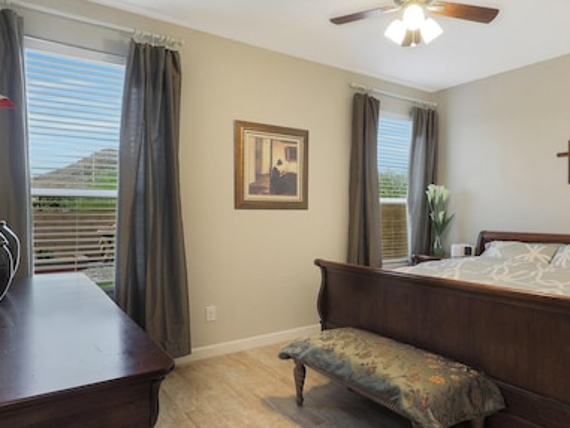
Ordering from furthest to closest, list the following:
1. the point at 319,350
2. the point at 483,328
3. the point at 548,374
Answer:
the point at 319,350
the point at 483,328
the point at 548,374

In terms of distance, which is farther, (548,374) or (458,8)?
(458,8)

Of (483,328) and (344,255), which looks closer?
(483,328)

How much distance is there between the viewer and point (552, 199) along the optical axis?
3656 millimetres

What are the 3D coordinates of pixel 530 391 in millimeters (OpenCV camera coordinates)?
(1165, 845, 1822)

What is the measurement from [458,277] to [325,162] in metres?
1.86

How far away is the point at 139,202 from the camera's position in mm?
3255

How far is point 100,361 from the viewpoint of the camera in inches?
38.3

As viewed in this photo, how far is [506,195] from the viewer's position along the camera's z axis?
4087 mm

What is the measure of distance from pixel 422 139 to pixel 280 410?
335cm

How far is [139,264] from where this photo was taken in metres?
3.25

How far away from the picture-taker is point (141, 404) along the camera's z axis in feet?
2.98

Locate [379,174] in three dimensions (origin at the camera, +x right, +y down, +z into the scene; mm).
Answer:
(1066, -441, 4567)

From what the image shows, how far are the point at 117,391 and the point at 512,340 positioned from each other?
5.87 ft

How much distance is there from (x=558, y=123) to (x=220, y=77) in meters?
3.11

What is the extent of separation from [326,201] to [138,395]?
3.40m

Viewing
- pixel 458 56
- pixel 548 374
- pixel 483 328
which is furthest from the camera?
pixel 458 56

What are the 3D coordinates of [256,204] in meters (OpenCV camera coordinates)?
(-0.22, -0.09, 3.82)

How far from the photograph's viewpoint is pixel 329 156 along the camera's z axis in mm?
4194

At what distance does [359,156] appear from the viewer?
4223 mm

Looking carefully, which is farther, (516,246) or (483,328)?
(516,246)

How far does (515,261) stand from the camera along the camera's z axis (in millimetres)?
3306

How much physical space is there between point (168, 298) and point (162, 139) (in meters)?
1.17
